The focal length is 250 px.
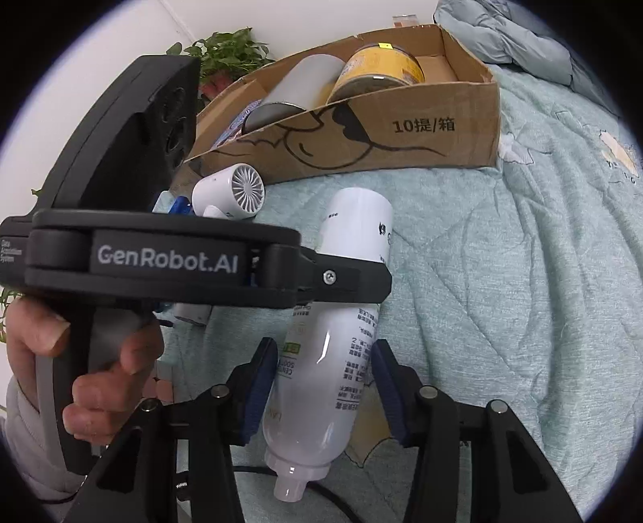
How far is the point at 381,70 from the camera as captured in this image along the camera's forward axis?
0.117 m

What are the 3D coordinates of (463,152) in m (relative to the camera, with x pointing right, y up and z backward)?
(0.099, 0.089, -0.139)

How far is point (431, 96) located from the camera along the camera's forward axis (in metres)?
0.112

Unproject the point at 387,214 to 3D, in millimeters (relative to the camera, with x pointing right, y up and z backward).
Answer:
(37, 37, -139)

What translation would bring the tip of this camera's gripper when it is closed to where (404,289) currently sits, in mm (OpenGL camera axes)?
(44, 29, -7)

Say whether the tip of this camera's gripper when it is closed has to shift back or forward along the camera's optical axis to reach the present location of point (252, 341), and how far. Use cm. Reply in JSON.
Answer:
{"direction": "forward", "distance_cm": 3.0}

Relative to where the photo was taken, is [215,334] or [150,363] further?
[215,334]

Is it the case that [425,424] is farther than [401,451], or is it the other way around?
[401,451]

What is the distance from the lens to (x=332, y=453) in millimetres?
90

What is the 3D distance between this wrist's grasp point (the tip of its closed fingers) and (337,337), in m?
0.029

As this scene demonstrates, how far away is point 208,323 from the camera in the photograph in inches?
7.15

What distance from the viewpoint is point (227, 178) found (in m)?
0.191

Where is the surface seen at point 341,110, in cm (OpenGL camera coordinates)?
(1.1, 11.4, -14.1)

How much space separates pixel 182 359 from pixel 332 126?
0.222 meters

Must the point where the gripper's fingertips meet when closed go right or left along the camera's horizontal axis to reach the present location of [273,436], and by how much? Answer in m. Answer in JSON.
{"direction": "left", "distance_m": 0.024}

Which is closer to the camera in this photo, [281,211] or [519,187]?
[519,187]

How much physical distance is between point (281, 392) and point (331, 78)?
265 millimetres

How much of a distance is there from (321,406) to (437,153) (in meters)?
0.176

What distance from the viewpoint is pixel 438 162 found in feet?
0.516

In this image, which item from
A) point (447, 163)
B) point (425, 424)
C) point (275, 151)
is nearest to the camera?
point (425, 424)

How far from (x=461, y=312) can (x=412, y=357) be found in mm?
36

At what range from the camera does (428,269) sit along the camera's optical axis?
0.136 meters

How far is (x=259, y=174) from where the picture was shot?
22.1cm

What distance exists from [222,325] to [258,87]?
0.457 metres

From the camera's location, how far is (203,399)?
68 millimetres

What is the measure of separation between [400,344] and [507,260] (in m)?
0.083

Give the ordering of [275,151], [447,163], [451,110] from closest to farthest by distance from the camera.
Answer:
1. [451,110]
2. [447,163]
3. [275,151]
